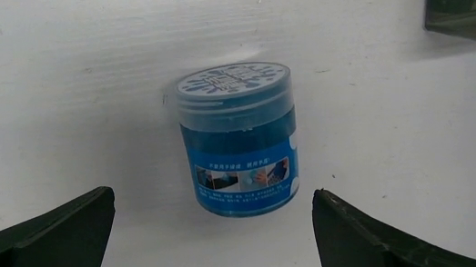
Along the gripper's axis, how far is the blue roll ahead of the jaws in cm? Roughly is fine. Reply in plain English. The approach depth from the fingertips to the blue roll is about 4 centimetres.
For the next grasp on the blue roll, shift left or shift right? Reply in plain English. Compared with the jaws, the blue roll is off to the right.
